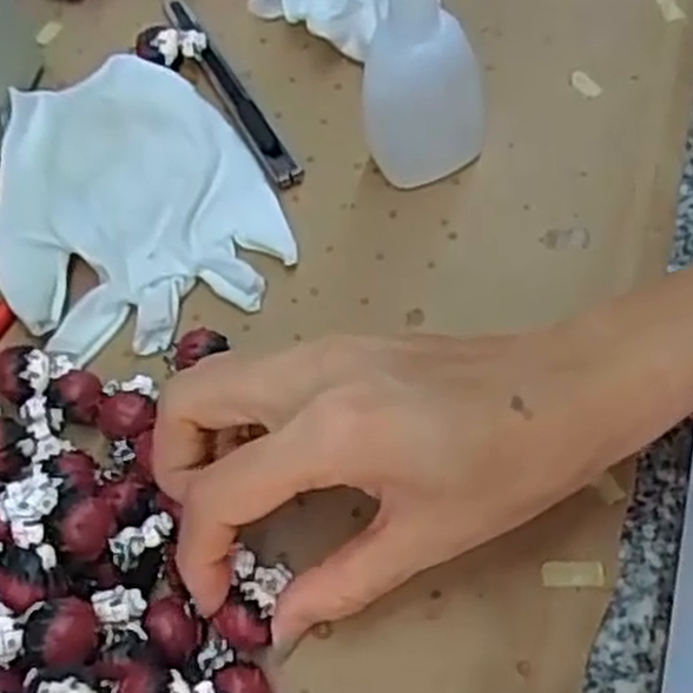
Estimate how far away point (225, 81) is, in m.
0.385
